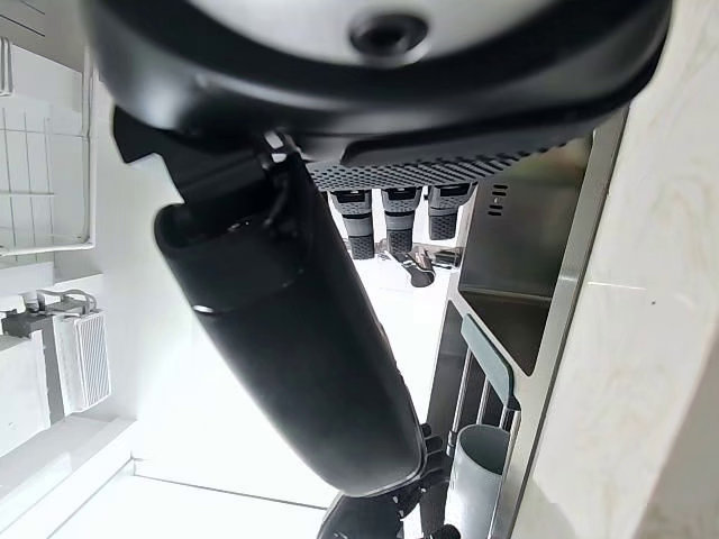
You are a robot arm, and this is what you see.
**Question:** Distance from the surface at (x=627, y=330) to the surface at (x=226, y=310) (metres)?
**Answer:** 0.21 m.

